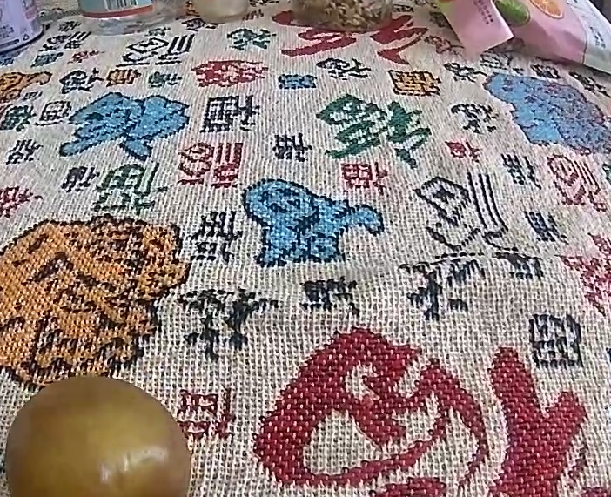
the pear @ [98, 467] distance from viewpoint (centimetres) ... 10.4
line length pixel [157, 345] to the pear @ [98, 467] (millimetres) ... 74
